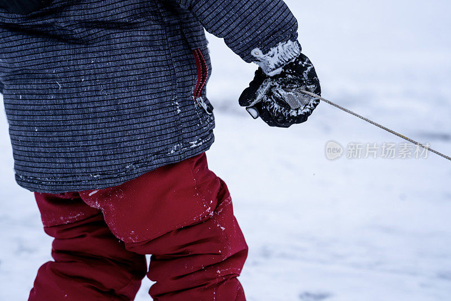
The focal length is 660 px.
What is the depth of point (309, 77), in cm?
103.0
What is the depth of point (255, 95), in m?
1.072
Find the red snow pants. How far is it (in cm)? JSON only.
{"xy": [138, 230], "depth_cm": 103.6}
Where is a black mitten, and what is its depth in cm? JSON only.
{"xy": [283, 94], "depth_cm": 104.5}
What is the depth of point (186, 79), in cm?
101.8
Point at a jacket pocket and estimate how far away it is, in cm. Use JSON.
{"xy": [201, 82], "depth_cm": 105.4}
